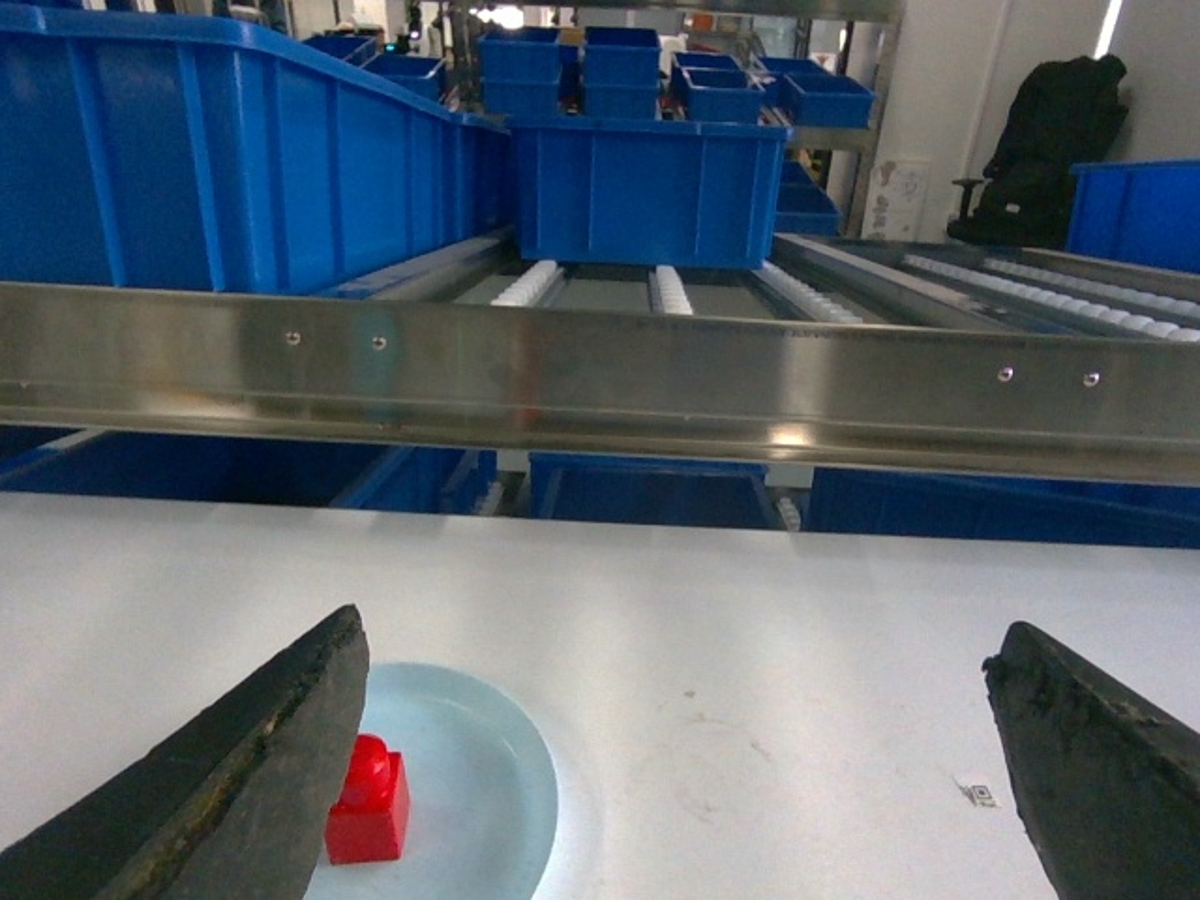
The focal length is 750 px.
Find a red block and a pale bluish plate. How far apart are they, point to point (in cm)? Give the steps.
Red block: at (368, 805), depth ≈ 31.6 cm
Pale bluish plate: at (480, 779), depth ≈ 37.6 cm
Offset across the image ≈ 4.0 cm
Depth offset = 37.6 − 31.6 = 6.0 cm
Straight-line distance = √(offset across the image² + depth offset²) = √(4.0² + 6.0²) = 7.2 cm
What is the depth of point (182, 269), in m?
0.478
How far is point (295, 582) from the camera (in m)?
0.507
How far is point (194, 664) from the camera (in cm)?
43.8
